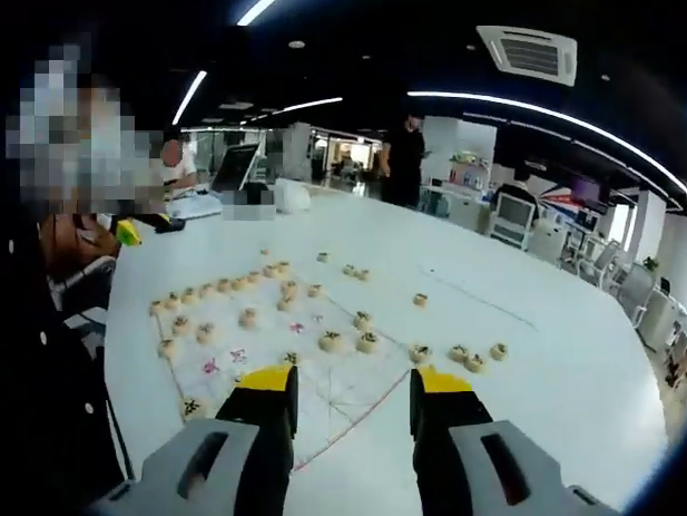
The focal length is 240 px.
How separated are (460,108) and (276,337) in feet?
17.83

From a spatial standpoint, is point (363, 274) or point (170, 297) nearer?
point (170, 297)

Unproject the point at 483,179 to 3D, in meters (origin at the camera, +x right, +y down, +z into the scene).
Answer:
(2.250, -1.269, 3.163)

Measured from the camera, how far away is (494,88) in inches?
90.17

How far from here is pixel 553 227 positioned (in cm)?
193.0

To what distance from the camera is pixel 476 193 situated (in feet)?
10.63

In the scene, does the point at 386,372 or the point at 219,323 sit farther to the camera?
the point at 219,323

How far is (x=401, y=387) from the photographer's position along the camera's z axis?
8.42 inches

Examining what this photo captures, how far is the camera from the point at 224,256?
438 mm

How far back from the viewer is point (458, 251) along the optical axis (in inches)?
24.94

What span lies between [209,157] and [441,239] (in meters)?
6.03

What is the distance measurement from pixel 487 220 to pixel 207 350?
324.0 centimetres

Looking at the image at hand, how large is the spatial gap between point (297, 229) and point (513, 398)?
61.4 centimetres

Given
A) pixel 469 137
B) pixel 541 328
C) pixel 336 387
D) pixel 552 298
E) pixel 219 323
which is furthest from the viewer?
pixel 469 137

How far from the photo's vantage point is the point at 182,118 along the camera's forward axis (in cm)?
431.3

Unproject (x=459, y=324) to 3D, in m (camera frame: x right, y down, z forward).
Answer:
(0.176, 0.103, 0.319)

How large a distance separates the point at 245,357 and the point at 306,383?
7.5 cm

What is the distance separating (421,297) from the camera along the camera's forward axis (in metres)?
0.37

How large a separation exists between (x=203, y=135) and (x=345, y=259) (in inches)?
245.06

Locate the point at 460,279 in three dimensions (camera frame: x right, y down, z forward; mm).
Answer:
(253, 46, 465)

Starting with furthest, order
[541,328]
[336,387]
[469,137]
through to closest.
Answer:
[469,137]
[541,328]
[336,387]

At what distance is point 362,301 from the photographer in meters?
0.36

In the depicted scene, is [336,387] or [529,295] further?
[529,295]
